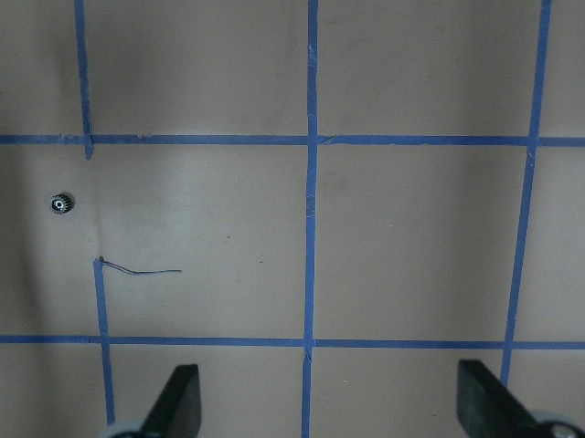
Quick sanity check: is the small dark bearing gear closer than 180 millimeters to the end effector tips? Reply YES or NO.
NO
